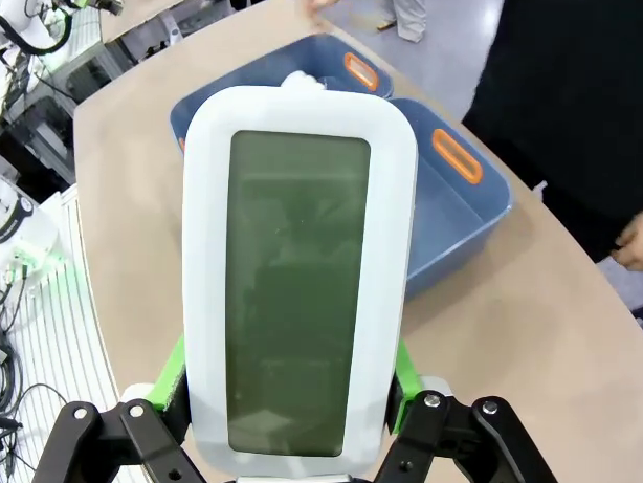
the spot at <82, 46> → the spot at <296, 383> length (metres): 1.990
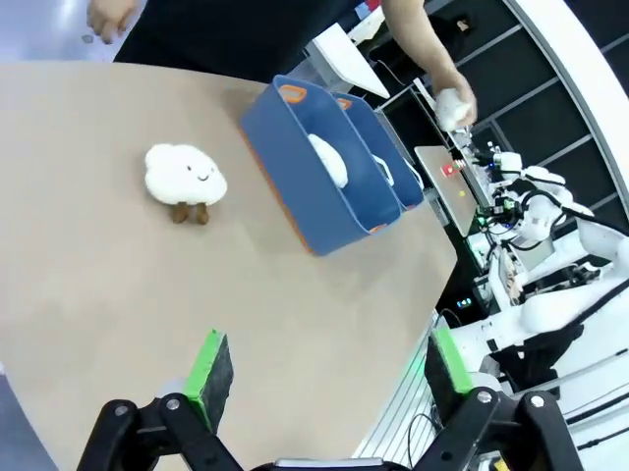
the spot at <600, 166> → the spot at <567, 401> length (metres): 2.802
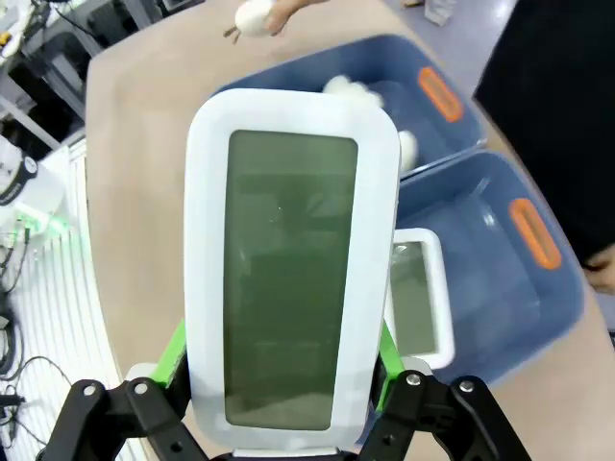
the spot at <532, 420> → the spot at <463, 186> length (metres): 0.290
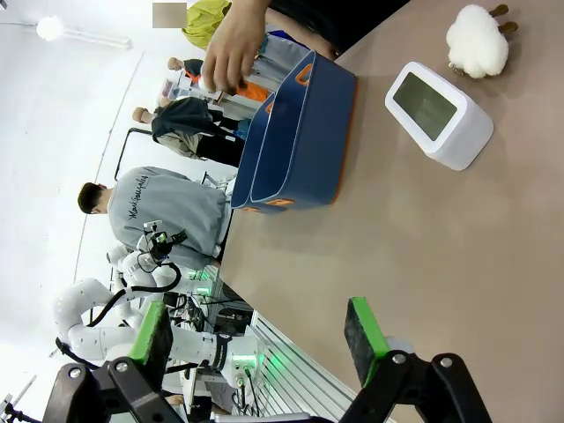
the spot at <140, 387> → the spot at <10, 174> length (metres): 5.339
